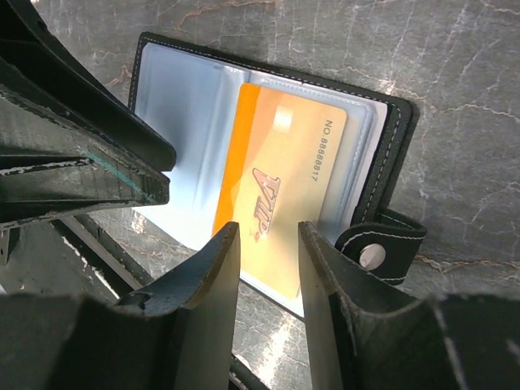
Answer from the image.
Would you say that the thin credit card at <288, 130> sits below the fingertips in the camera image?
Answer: No
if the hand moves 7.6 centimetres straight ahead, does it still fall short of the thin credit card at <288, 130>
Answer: No
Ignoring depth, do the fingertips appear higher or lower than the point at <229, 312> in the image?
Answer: Higher
